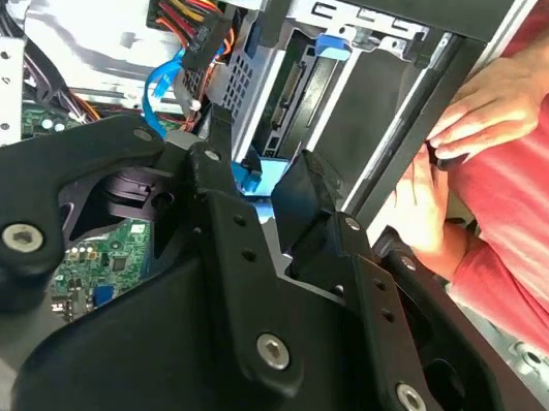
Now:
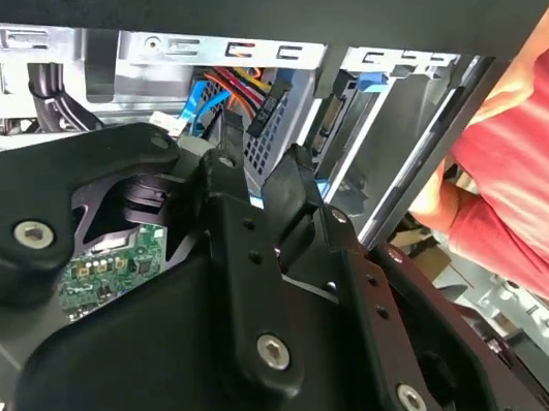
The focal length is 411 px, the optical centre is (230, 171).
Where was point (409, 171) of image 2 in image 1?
[380, 163]
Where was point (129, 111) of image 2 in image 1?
[112, 92]
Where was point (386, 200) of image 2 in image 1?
[356, 192]
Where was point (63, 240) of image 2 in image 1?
on the gripper
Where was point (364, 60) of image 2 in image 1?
[314, 11]
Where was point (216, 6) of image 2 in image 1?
out of view
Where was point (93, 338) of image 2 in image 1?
on the gripper
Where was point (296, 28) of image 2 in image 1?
out of view
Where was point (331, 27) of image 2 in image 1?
out of view
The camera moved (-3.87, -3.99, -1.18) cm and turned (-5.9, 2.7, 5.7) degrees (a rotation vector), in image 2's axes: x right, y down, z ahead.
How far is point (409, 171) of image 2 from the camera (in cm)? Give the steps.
In image 1: (380, 163)
Lens distortion: small
With the camera's turn undone = (380, 163) rotated by (5.9, -2.7, -5.7) degrees = (356, 107)
Shift in y = 107 - 171 = -64 px
Pixels from centre = 107 - 171 = -64 px
Depth = (focal length * move down - pixels from centre * move ahead) / shift = (411 * (-3.99) - (-64) * (-1.18)) / (-64) = (-1639.89 - 75.52) / (-64) = -1715.41 / (-64) = 26.8 cm
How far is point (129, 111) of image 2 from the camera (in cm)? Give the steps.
In image 1: (112, 92)
Lens distortion: small
With the camera's turn undone = (112, 92) rotated by (5.9, -2.7, -5.7) degrees = (78, 59)
Shift in y = 59 - 111 = -52 px
Pixels from centre = 59 - 171 = -112 px
Depth = (focal length * move down - pixels from centre * move ahead) / shift = (411 * (-3.99) - (-112) * (-1.18)) / (-52) = (-1639.89 - 132.16) / (-52) = -1772.05 / (-52) = 34.1 cm
